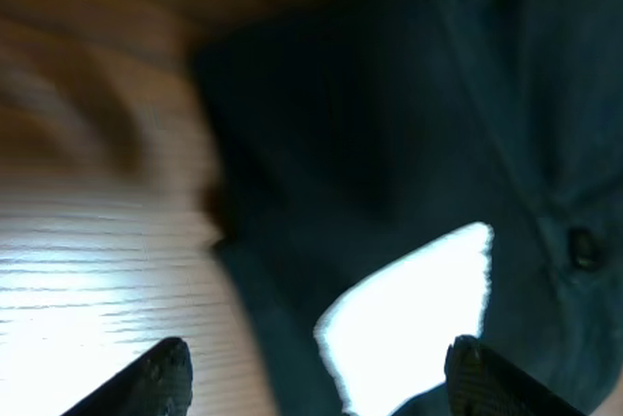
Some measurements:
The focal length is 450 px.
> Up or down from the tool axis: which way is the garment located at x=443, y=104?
up
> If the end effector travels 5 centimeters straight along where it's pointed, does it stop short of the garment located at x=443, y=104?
Yep.
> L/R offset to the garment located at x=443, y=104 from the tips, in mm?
right by 39
